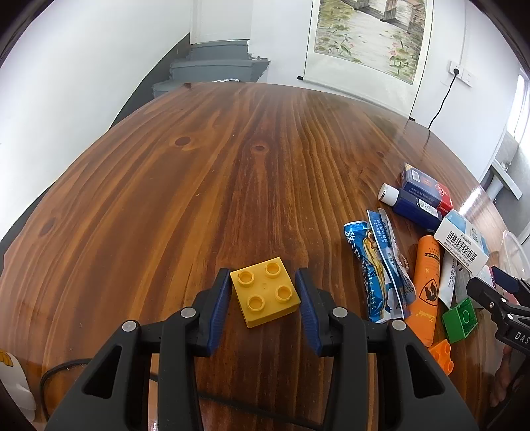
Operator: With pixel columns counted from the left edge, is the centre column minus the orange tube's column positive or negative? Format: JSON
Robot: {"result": "negative"}
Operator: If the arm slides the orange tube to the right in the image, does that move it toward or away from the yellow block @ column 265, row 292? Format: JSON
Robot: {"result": "away from"}
